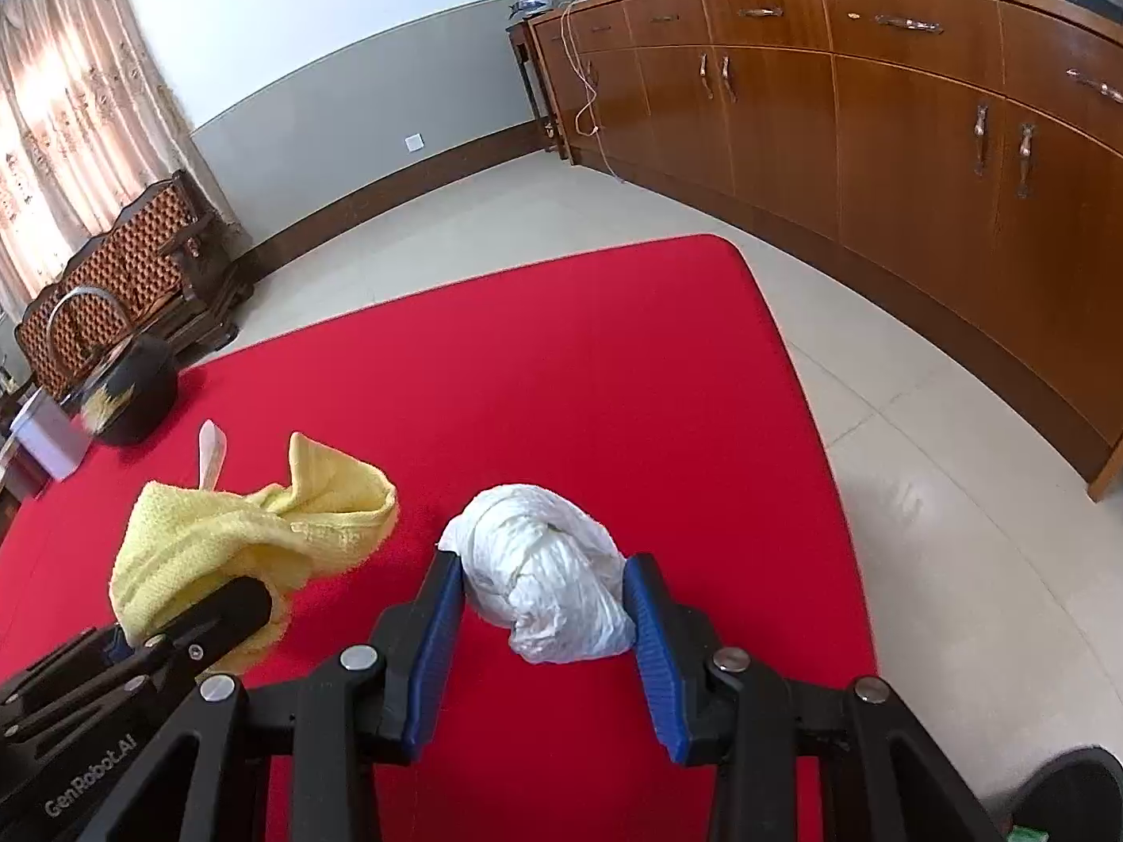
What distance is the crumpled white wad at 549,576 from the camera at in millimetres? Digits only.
102
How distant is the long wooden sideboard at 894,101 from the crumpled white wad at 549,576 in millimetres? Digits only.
981
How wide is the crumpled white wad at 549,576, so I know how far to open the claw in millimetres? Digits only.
35
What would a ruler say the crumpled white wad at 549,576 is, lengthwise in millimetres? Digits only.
51
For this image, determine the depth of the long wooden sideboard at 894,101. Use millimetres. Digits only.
528
